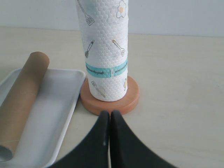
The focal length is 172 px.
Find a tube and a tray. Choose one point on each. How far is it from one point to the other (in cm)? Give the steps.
Tube: at (21, 94), depth: about 31.9 cm
Tray: at (56, 105), depth: about 36.1 cm
Difference across the image: about 5.6 cm
Depth difference = 36.1 - 31.9 = 4.2 cm
Distance = sqrt(difference across the image^2 + depth difference^2) = sqrt(5.6^2 + 4.2^2) = 7.0 cm
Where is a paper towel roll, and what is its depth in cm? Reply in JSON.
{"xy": [105, 53], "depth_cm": 25.6}
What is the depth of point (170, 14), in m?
0.595
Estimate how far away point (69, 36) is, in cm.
65.6
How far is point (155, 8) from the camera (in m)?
0.592
